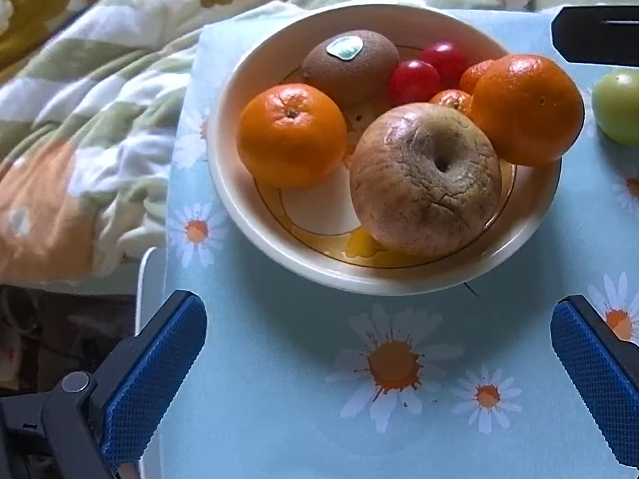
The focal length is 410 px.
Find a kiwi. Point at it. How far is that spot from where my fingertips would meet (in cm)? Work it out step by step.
Where the fingertips would meet: at (380, 285), depth ≈ 13.1 cm
Kiwi: at (351, 66), depth ≈ 23.3 cm
Forward = object depth − fingertip depth = 23.3 − 13.1 = 10.2 cm
Right of the fingertips ≈ -1.7 cm
Down from the fingertips ≈ -10.0 cm
Straight-line distance = √(forward² + right² + down²) = √(10.2² + (-1.7)² + (-10.0)²) = 14.4 cm
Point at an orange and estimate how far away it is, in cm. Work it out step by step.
Location: (292, 129)
Edge pixels: (236, 135), (346, 135)
Size in pixels = 346 − 236 = 110 px
Physical size ≈ 5.7 cm
Depth = focal length × physical size ÷ size in pixels = 410 × 5.7 ÷ 110 = 21.2 cm
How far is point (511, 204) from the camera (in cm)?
22.4
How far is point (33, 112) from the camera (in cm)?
45.9
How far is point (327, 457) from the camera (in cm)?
16.5
